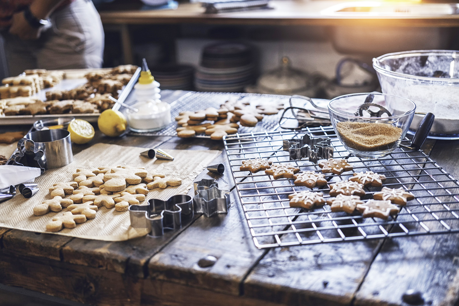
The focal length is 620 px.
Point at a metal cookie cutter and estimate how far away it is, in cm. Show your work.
Pixel: (161, 213)
Endpoints: (130, 221), (192, 206)
Size in the image = sqrt((192 - 130)**2 + (221 - 206)**2) = 64 px
True size ~ 9.3 cm
Depth = focal length * true size / size in the image = 620 * 9.3 / 64 = 90.1 cm
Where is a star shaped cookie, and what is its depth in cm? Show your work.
Pixel: (394, 195)
Endpoints: (373, 194), (414, 197)
Size in the image = sqrt((414 - 373)**2 + (197 - 194)**2) = 41 px
True size ~ 6.1 cm
Depth = focal length * true size / size in the image = 620 * 6.1 / 41 = 92.2 cm
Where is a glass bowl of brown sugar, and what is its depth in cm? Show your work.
Pixel: (371, 122)
Endpoints: (332, 123), (411, 122)
Size in the image = sqrt((411 - 332)**2 + (123 - 122)**2) = 79 px
True size ~ 13.8 cm
Depth = focal length * true size / size in the image = 620 * 13.8 / 79 = 108.3 cm
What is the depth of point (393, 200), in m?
0.910
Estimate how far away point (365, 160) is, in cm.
106.8
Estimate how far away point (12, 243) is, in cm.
91.5
